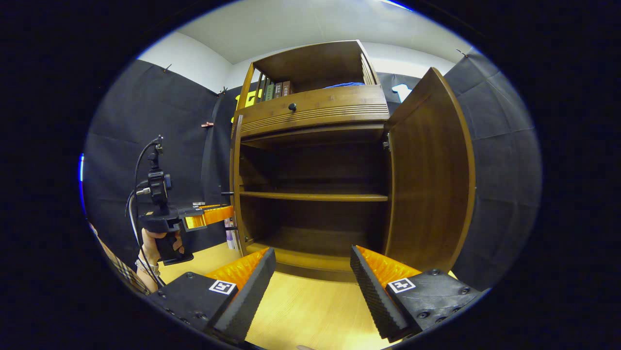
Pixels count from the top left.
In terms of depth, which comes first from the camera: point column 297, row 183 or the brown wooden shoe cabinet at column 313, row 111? The brown wooden shoe cabinet at column 313, row 111
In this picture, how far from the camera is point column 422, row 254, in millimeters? 167 mm
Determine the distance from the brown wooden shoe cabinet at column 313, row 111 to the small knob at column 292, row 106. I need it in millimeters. 68 mm
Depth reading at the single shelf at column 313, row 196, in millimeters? 439 mm
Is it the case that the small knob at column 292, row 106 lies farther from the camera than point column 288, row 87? No
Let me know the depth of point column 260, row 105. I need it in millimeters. 485 mm
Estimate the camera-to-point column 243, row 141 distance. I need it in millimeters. 517 mm
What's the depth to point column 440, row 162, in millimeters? 148 mm
